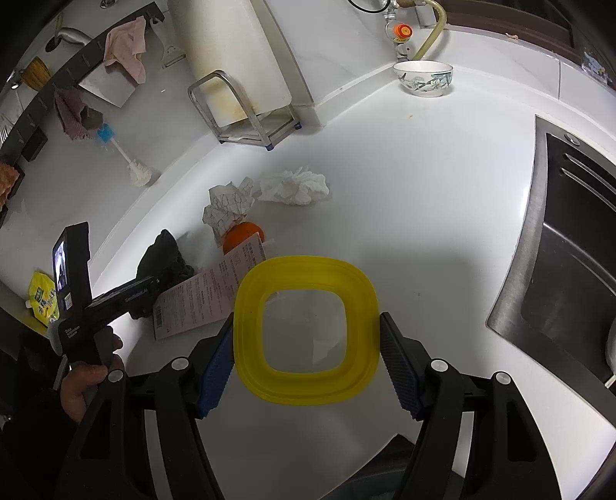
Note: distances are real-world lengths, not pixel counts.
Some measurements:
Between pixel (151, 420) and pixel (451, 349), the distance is 29.6 cm.
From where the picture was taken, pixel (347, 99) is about 35.5 cm away.
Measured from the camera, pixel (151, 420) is 17.2 cm away.
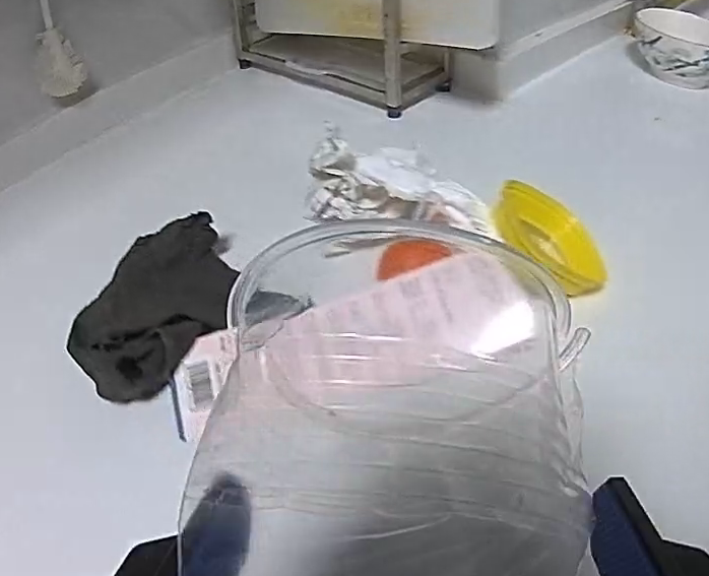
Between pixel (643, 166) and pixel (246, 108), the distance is 35.0 cm.
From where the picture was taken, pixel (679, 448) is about 26.4 cm away.
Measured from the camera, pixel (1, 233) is 44.7 cm away.
